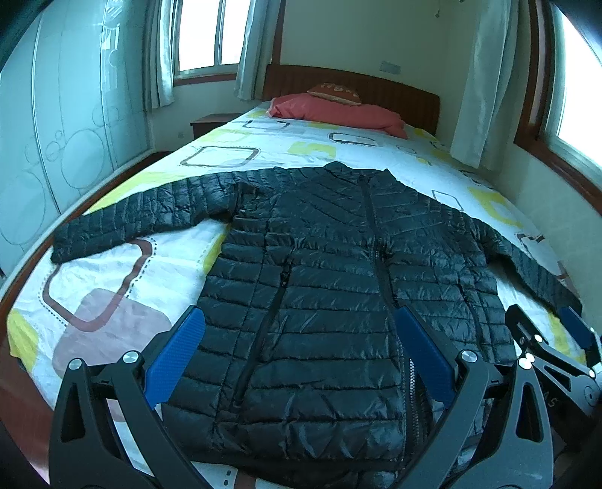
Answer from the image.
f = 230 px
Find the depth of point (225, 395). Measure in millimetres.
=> 184 millimetres.
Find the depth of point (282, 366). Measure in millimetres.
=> 212 millimetres.
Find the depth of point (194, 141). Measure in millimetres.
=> 840 millimetres.
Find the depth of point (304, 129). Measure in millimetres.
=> 1082 millimetres.
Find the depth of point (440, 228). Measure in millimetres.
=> 471 millimetres.
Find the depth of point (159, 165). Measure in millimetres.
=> 633 millimetres.
